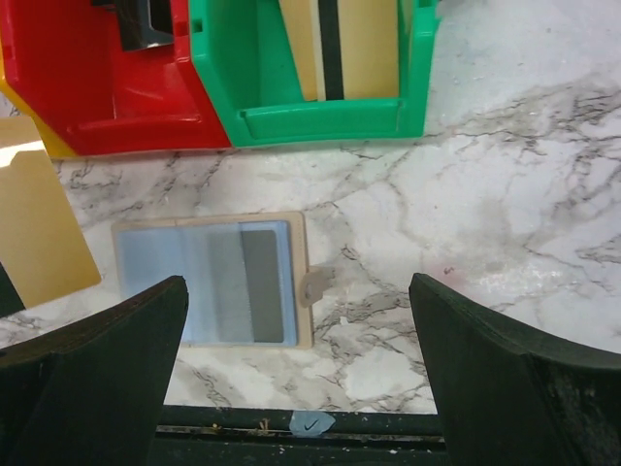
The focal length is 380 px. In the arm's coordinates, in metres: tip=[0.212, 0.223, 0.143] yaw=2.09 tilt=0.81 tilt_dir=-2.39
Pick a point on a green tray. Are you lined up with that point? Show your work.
Green tray: at (243, 58)
Where the gripper would land if it went straight down: (347, 247)
Error right in the image ≈ -0.059 m
Error up in the image ≈ 0.122 m
Image right, in the arm's axes = (cos(yaw), sin(yaw)) = (cos(2.09), sin(2.09)) = (-0.496, 0.868)
Image up, in the arm's axes = (-sin(yaw), cos(yaw)) = (-0.868, -0.496)
Move = error right · image right + error up · image up = -0.059 · (-0.496, 0.868) + 0.122 · (-0.868, -0.496) = (-0.077, -0.112) m
New position = tip + move = (0.212, 0.223) + (-0.077, -0.112) = (0.135, 0.111) m
Distance to move = √((-0.077)² + (-0.112)²) = 0.136 m
Lined up (within 0.02 m)? 0.136 ≥ 0.02, so no
